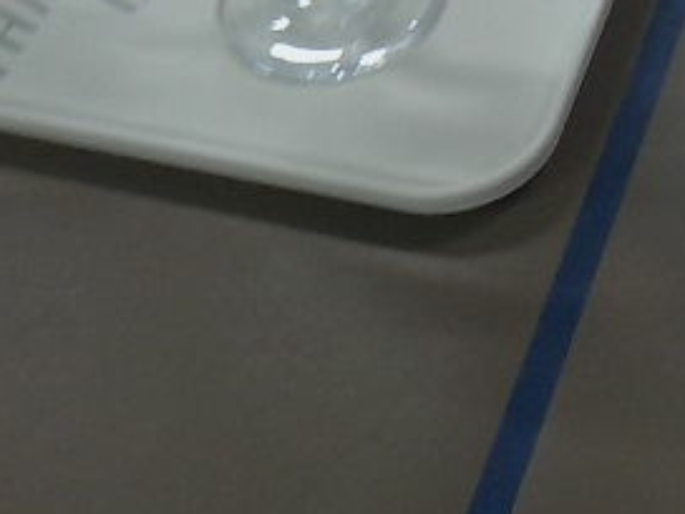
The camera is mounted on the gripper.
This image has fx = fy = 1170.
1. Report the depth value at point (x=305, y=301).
12.4 inches
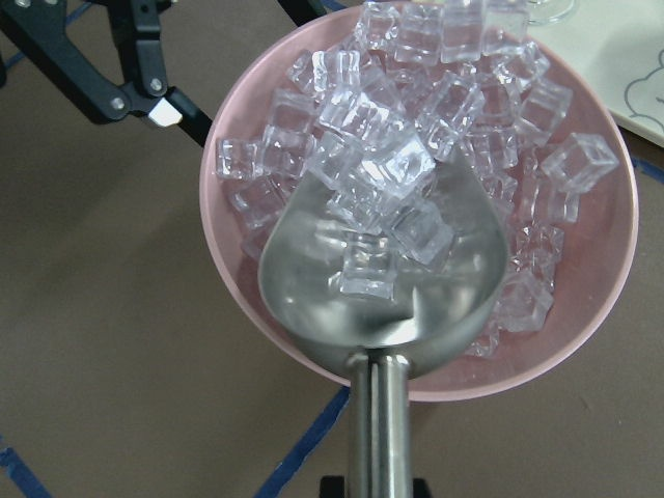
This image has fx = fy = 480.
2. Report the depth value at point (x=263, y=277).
6.4 inches
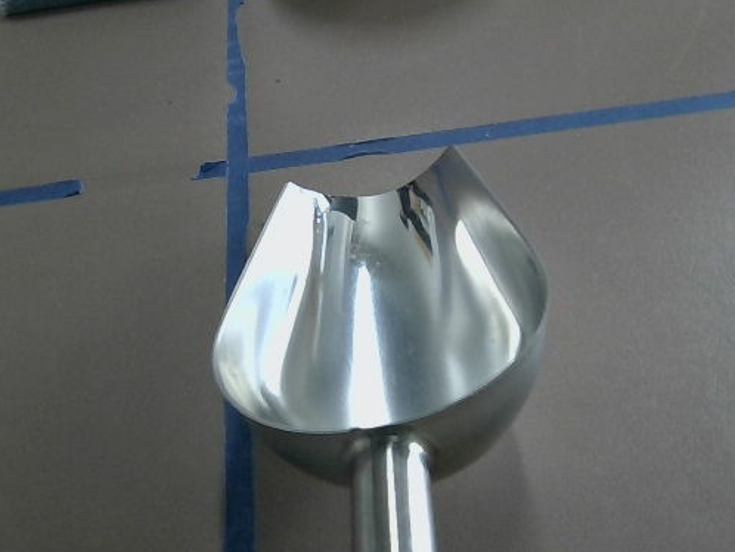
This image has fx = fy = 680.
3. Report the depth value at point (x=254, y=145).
12.4 inches
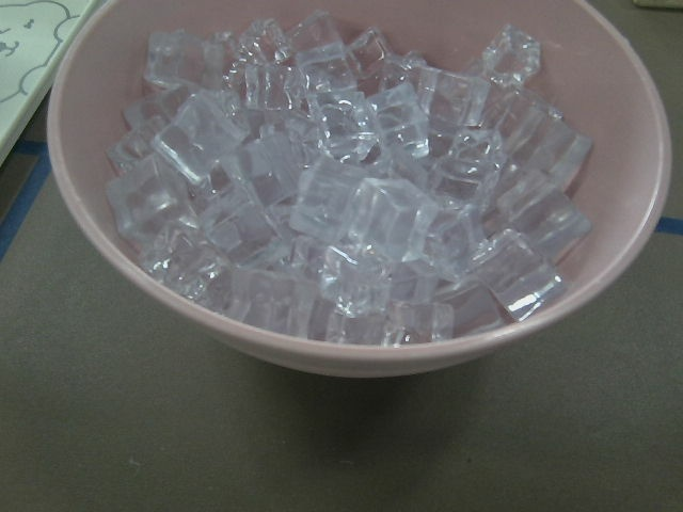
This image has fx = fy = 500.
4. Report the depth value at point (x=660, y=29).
14.1 inches
